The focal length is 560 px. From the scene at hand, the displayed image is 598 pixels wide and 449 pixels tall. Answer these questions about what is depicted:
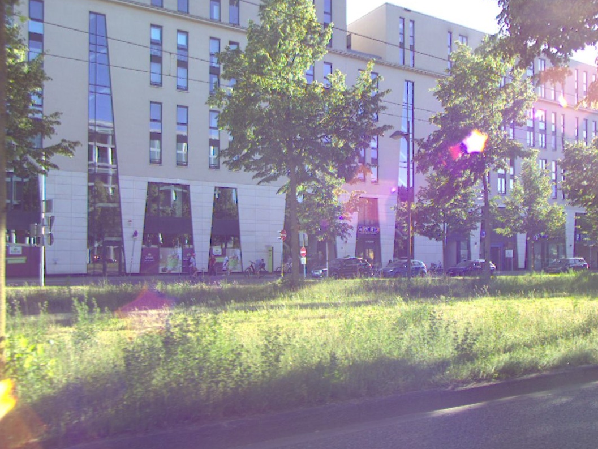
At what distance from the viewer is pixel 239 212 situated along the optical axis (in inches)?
1811

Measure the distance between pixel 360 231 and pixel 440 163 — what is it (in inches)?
1154

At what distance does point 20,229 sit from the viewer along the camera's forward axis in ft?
122

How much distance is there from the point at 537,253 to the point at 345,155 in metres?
54.7

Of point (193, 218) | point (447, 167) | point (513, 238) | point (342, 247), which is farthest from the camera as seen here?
point (513, 238)

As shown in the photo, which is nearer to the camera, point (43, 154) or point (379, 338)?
point (379, 338)

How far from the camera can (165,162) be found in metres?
42.7

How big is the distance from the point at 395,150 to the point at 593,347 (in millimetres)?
49237

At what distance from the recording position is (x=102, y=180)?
43373 mm

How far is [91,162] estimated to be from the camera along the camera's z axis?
40114mm

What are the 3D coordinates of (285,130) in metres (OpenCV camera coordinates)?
(-0.48, -3.12, 19.43)

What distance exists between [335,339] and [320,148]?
43.6 feet

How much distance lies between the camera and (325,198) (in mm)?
33778

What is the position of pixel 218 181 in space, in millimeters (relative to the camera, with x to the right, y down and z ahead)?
(-6533, -3349, 45139)

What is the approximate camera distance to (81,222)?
39240mm

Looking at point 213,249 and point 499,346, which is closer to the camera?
point 499,346

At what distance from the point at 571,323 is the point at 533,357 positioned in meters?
2.75

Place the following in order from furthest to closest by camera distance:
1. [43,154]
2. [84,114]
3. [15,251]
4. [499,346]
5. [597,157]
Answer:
[84,114]
[15,251]
[597,157]
[43,154]
[499,346]

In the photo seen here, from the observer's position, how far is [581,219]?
163 feet

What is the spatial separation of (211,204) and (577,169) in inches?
1040

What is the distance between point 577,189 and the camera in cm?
3014

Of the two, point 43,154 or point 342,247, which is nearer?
point 43,154

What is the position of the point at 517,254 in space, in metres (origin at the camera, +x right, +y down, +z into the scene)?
(25.18, 3.34, 65.04)
